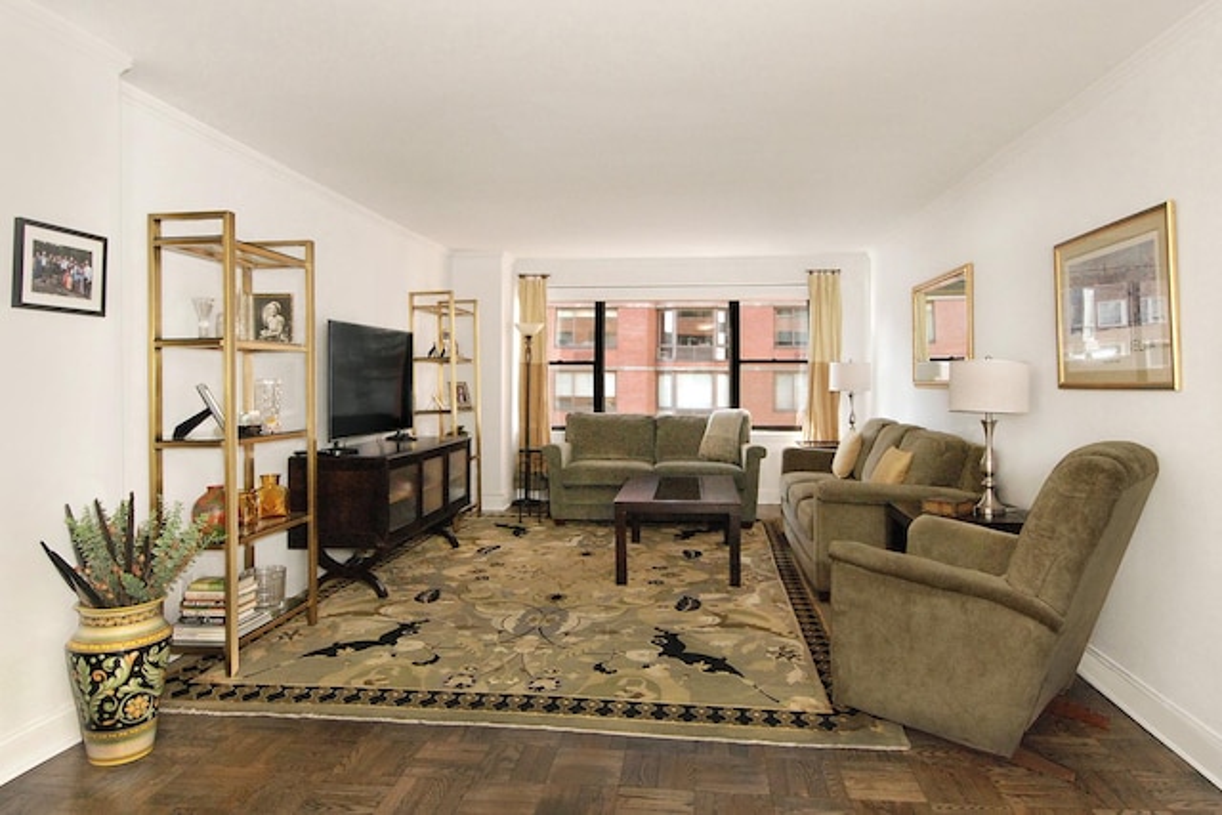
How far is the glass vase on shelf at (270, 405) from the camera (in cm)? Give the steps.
Edge pixels: (268, 378), (268, 433)
True size ≈ 27.8 cm
Size in the image = 433 - 378 = 55 px
Focal length ≈ 700 px
Distance = focal length × true size / size in the image = 700 × 27.8 / 55 = 353.8 cm
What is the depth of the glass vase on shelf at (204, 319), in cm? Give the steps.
Edge pixels: (203, 296), (206, 338)
True size ≈ 18.3 cm
Size in the image = √((206 - 203)² + (338 - 296)²) = 42 px
Distance = focal length × true size / size in the image = 700 × 18.3 / 42 = 305.0 cm
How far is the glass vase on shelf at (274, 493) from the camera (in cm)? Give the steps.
Edge pixels: (272, 472), (273, 518)
True size ≈ 22.5 cm
Size in the image = √((273 - 272)² + (518 - 472)²) = 46 px
Distance = focal length × true size / size in the image = 700 × 22.5 / 46 = 342.4 cm
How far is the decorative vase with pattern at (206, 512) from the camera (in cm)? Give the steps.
Edge pixels: (208, 485), (208, 534)
True size ≈ 21.6 cm
Size in the image = 534 - 485 = 49 px
Distance = focal length × true size / size in the image = 700 × 21.6 / 49 = 308.6 cm
